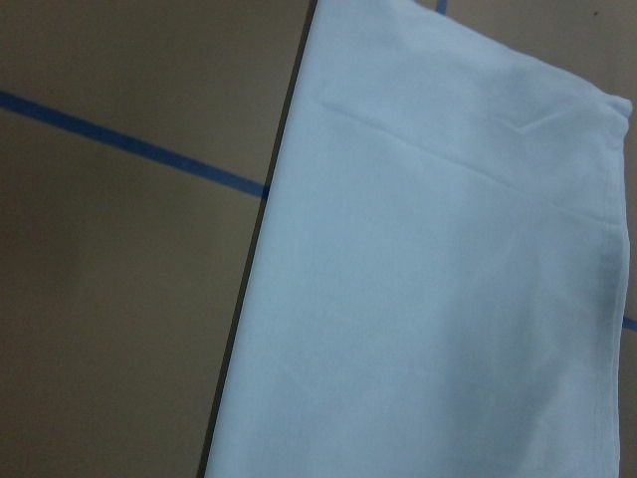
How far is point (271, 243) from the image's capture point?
30.9 cm

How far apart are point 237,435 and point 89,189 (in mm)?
173

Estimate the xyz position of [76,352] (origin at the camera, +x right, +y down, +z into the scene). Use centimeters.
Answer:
(-13.6, 6.2, 25.9)

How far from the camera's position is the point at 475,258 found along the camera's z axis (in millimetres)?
371

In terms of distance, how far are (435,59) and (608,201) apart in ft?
0.724

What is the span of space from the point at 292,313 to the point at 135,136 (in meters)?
0.150

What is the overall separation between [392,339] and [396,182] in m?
0.117

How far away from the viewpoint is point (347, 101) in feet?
1.142

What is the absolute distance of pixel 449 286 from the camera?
358mm

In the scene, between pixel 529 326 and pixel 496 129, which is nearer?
pixel 529 326

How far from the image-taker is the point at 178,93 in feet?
1.000

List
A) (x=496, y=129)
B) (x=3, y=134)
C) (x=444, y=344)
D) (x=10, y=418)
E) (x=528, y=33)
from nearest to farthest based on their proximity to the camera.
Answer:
(x=10, y=418)
(x=3, y=134)
(x=444, y=344)
(x=496, y=129)
(x=528, y=33)

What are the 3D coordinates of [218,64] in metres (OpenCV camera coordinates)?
(-0.069, -0.122, 0.318)

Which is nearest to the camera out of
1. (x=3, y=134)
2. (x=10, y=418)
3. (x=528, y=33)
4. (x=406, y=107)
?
(x=10, y=418)

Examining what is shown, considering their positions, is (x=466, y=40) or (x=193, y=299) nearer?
(x=193, y=299)

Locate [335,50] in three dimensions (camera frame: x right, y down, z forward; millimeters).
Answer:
(13, -146, 352)

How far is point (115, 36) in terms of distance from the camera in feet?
0.971

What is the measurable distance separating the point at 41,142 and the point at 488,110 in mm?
345

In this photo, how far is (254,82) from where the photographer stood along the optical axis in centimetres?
32.6

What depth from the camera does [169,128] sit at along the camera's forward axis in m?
0.299

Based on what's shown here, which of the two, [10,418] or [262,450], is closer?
[10,418]

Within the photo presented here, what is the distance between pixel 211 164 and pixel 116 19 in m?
0.111

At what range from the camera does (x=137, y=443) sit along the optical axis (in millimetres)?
264
